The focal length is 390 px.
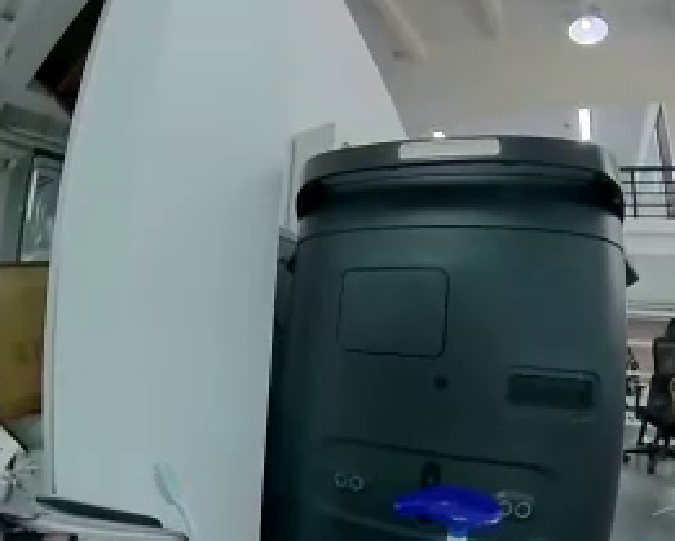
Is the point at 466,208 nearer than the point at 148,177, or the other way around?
the point at 148,177

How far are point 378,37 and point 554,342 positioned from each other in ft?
20.778

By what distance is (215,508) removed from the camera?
446 millimetres

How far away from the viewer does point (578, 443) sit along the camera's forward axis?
442 millimetres

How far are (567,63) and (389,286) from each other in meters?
6.749

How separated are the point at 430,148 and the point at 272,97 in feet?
0.857

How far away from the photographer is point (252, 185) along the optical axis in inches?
21.87

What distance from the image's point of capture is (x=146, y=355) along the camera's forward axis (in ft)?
1.285

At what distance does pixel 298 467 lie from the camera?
1.820ft

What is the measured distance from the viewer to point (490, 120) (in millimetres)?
6335

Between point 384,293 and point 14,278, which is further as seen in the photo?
point 14,278

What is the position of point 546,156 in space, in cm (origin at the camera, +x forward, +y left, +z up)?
(48.0, -26.5, 15.2)

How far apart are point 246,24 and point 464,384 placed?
610mm

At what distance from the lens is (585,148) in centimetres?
47.7

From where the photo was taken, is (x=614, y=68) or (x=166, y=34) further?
(x=614, y=68)

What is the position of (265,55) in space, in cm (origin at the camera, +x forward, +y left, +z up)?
(59.4, 10.7, 34.1)

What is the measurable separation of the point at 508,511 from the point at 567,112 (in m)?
6.940

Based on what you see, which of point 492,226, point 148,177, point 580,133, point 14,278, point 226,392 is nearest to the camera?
point 148,177

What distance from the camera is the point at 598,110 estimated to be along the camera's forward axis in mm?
5534

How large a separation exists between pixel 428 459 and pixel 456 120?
674.8 cm

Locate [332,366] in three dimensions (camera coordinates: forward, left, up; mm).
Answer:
(567, 7, -141)

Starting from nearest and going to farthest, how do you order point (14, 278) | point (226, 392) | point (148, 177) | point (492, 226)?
1. point (148, 177)
2. point (226, 392)
3. point (492, 226)
4. point (14, 278)

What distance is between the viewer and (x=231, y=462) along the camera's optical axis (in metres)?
0.476
